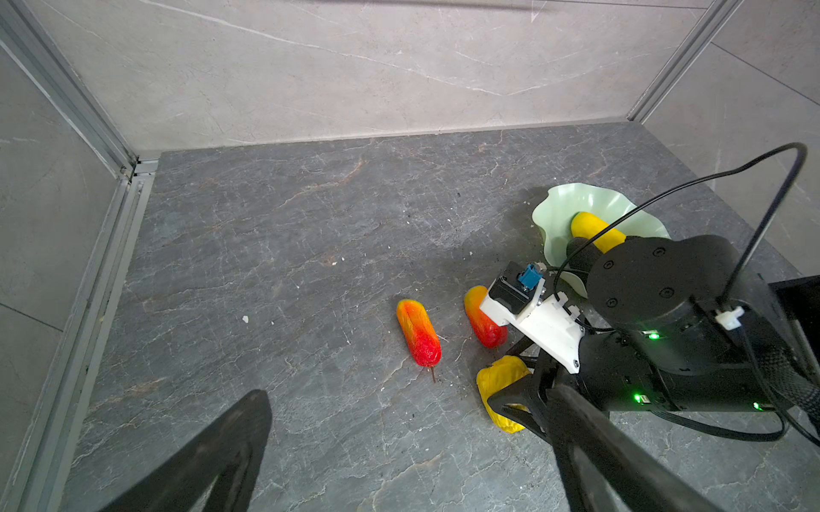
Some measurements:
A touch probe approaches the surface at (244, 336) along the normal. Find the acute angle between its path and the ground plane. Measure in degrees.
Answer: 90 deg
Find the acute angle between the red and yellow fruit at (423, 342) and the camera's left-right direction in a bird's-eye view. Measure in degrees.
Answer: 65 deg
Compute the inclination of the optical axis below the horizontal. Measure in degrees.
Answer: 56 deg
